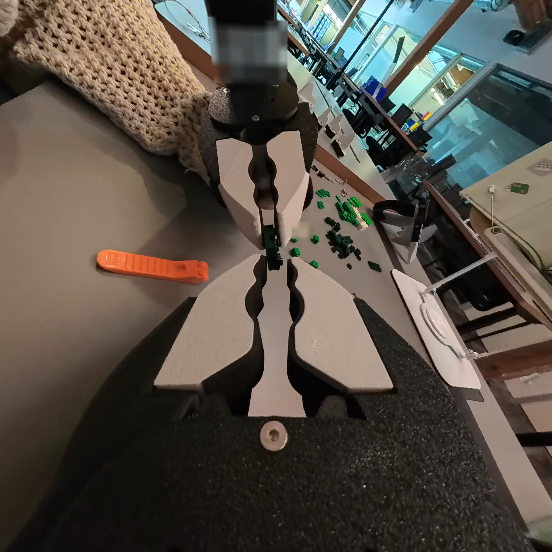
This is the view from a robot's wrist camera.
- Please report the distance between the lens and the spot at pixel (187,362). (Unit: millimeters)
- 68 millimeters
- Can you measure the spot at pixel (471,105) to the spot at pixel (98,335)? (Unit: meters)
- 6.380 meters
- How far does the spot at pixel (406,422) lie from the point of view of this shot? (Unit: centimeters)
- 5.6 centimeters
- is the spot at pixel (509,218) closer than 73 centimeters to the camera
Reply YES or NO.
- YES
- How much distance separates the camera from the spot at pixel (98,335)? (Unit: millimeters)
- 133 millimeters
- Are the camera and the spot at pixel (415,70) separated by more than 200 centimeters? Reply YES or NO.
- YES
